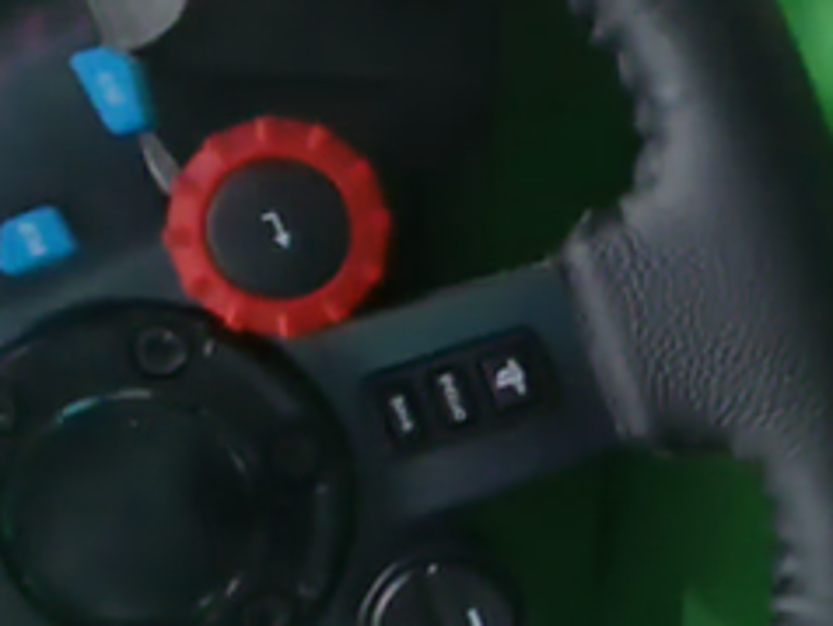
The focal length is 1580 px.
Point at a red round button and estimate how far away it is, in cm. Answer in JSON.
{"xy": [260, 141], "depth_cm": 25.1}
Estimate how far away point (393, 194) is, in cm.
31.7
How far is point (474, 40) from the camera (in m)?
0.326
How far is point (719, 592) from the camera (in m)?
0.386
